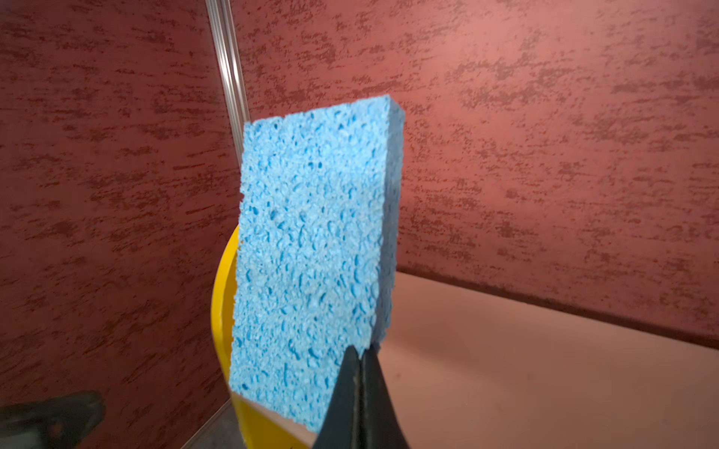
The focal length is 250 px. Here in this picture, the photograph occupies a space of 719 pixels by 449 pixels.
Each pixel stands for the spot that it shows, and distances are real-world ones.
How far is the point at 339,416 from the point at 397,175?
7.3cm

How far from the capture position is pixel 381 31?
0.378m

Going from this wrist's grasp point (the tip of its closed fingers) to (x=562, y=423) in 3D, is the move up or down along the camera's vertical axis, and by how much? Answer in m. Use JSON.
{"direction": "down", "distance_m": 0.075}

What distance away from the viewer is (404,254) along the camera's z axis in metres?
0.483

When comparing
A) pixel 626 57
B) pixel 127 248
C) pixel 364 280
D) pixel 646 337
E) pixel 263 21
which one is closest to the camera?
pixel 364 280

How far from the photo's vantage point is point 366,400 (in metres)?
0.069

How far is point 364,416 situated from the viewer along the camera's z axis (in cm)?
6.8

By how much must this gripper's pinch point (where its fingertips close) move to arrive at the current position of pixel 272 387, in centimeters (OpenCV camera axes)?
(-3.4, 1.6, 1.2)

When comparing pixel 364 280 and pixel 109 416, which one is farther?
pixel 109 416

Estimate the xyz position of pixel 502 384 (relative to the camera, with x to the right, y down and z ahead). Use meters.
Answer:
(0.111, 0.117, 0.190)

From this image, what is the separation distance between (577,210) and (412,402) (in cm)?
31.5

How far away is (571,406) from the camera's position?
173 millimetres

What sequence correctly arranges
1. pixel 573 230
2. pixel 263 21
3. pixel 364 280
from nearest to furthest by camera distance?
pixel 364 280 < pixel 573 230 < pixel 263 21

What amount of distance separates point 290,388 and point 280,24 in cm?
55.4

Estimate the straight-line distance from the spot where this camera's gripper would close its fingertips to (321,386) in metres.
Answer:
0.015

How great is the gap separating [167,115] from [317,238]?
21.44 inches

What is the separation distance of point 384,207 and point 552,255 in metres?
0.384

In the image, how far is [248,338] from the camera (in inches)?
4.49

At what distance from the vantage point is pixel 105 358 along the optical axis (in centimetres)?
44.3

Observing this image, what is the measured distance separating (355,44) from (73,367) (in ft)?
2.186

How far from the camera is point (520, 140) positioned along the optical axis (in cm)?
33.3

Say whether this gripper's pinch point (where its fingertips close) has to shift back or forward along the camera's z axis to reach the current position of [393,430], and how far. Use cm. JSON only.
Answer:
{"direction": "back", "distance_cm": 3.4}

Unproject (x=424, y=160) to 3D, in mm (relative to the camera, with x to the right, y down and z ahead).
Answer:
(111, -87, 406)

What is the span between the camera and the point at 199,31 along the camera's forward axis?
1.664 feet

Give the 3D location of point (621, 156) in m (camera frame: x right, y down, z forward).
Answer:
(0.306, -0.066, 0.289)

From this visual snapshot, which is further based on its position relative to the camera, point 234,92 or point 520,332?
point 234,92

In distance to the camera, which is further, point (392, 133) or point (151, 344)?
point (151, 344)
